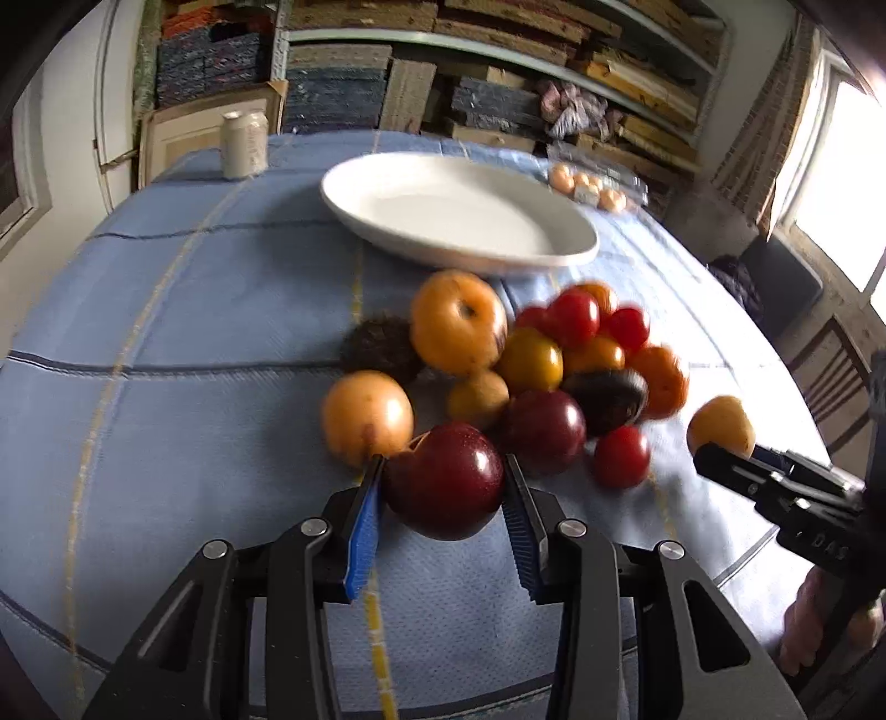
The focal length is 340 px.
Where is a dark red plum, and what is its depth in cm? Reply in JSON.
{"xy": [446, 482], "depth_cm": 10.0}
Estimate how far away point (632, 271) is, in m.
0.34
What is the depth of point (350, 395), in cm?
13.0
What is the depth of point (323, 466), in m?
0.14
